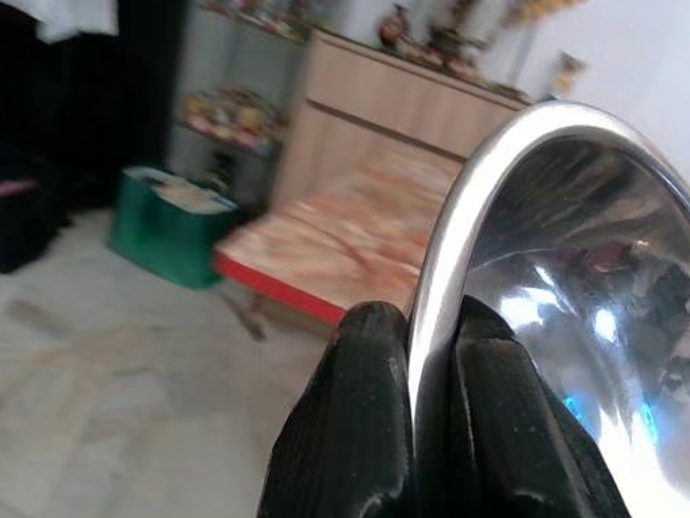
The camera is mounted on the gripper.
[request] Let me know whether pixel 674,340 is farther from the camera than 270 mm. Write 1 for yes and 0 for no.
[reply] 0
[request] What's the distance to pixel 686,486 from the camera position?
[reply] 165 mm
[request] Give the depth of pixel 513,168 relative to the camera.
[reply] 99 mm
